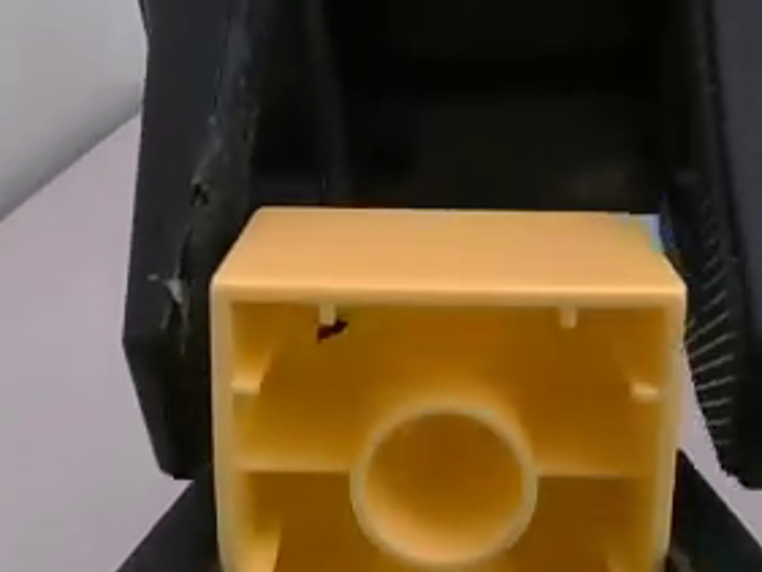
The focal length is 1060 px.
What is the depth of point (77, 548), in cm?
38.0
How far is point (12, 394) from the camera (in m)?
0.440
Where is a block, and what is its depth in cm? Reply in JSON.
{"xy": [451, 386], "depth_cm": 7.3}
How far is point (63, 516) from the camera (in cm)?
39.1
